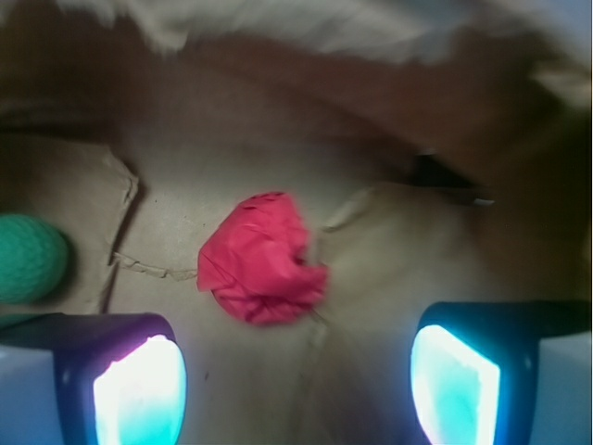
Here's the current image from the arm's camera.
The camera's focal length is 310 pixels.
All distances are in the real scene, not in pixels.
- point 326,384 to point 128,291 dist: 10.5 cm
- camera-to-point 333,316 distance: 14.8 cm
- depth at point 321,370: 14.5 cm
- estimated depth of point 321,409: 14.3 cm
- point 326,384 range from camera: 14.4 cm
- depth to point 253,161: 15.2 cm
